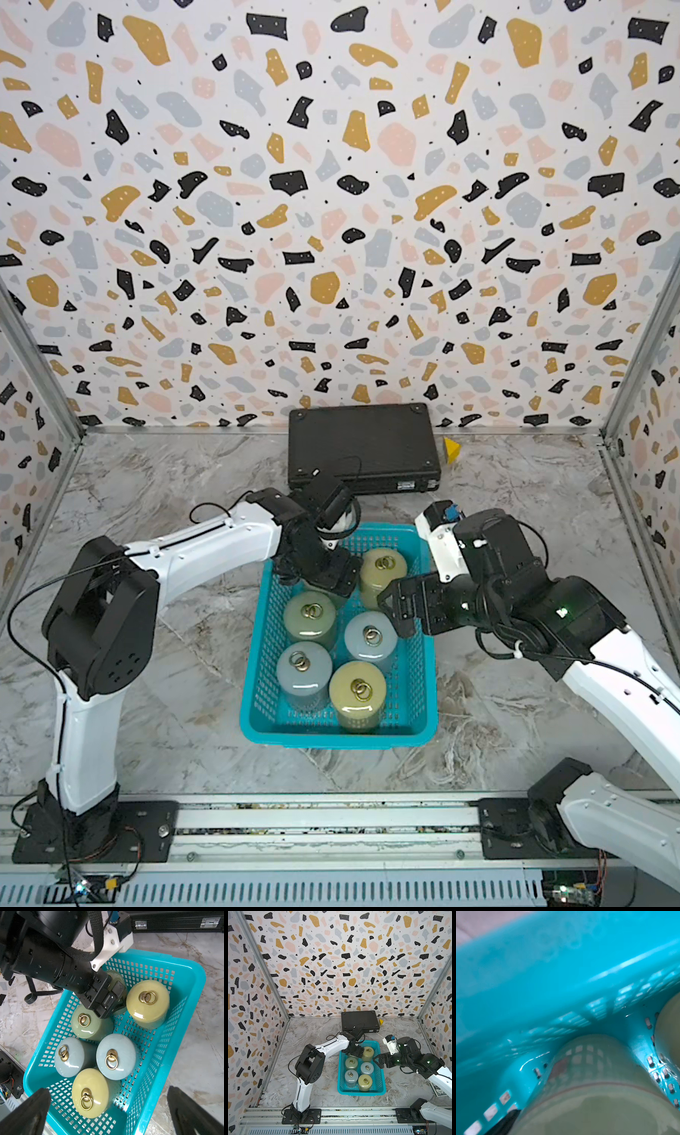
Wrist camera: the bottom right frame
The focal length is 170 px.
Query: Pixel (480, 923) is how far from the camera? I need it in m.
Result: 0.136
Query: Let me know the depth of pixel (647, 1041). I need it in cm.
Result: 13.0
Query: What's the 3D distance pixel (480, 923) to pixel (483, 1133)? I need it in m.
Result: 0.132
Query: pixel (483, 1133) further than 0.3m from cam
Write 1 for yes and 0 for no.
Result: 0
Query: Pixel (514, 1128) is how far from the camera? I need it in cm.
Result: 6.6
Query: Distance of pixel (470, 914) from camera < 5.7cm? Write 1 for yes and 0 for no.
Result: 0
